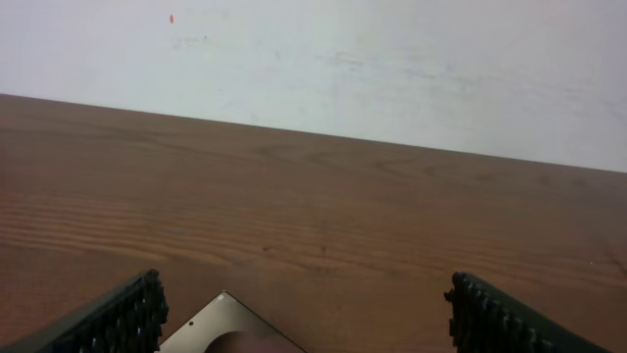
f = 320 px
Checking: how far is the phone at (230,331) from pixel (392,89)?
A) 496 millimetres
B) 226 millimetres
A)

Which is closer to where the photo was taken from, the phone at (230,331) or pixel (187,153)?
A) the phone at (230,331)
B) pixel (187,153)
A)

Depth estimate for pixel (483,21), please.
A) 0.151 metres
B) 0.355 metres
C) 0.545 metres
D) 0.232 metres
C)

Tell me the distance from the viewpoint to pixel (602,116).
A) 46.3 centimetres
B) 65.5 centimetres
B)

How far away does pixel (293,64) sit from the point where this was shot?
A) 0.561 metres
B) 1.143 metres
A)

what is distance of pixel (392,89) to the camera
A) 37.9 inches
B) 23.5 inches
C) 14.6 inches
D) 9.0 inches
B)

